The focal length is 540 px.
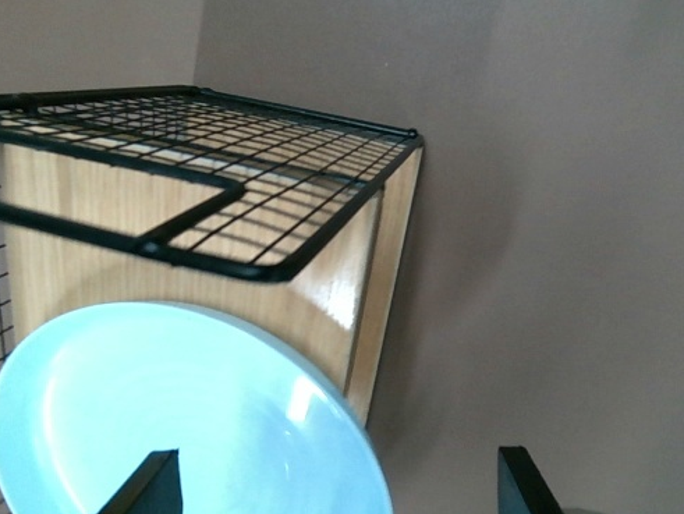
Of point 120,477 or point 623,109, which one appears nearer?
point 120,477

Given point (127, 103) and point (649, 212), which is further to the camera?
point (649, 212)

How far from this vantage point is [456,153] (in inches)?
13.05

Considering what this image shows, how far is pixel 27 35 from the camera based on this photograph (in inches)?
14.84

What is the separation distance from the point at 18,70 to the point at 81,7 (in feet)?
0.227

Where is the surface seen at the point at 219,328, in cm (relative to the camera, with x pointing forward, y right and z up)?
(20.9, -4.6, -2.7)

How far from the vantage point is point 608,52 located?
0.292 metres

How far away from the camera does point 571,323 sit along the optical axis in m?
0.349

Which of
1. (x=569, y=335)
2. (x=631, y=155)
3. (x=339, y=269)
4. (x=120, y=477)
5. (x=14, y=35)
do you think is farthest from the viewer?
(x=14, y=35)

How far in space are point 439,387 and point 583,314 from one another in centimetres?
11.4

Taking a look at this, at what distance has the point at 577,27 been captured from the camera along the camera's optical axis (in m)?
0.292

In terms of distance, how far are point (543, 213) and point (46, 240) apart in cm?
26.8

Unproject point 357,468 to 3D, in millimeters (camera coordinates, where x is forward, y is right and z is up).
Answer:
(218, 6, -86)

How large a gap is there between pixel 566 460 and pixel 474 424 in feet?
0.236

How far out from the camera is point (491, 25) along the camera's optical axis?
0.303 m

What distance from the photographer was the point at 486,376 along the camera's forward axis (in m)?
0.377

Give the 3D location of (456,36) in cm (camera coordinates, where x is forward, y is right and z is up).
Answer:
(30.9, 6.7, 12.8)

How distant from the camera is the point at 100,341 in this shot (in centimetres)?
22.8

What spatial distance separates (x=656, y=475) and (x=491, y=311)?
0.571 feet

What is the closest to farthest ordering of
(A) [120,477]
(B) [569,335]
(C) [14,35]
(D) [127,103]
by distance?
(A) [120,477]
(D) [127,103]
(B) [569,335]
(C) [14,35]

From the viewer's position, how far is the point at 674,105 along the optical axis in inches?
11.48

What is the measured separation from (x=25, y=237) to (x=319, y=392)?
0.138 m

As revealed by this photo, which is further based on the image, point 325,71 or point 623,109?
point 325,71
